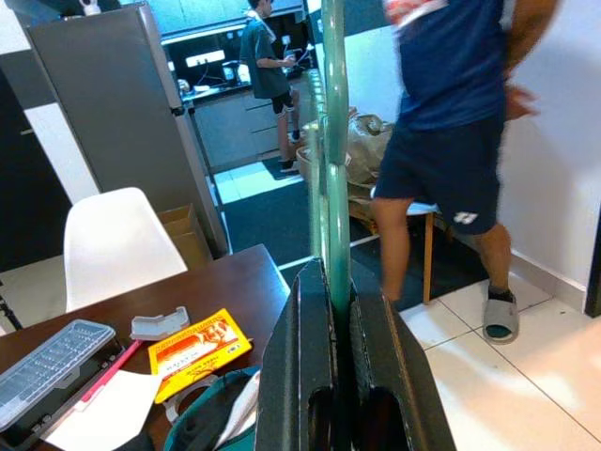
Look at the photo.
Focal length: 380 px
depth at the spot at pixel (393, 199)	123.9 cm.
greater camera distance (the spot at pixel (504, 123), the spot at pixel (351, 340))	The spot at pixel (504, 123).
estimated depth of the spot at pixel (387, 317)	7.8 cm.
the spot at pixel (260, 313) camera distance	56.3 cm.
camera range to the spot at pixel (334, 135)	8.5 cm.
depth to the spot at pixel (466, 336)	138.9 cm.
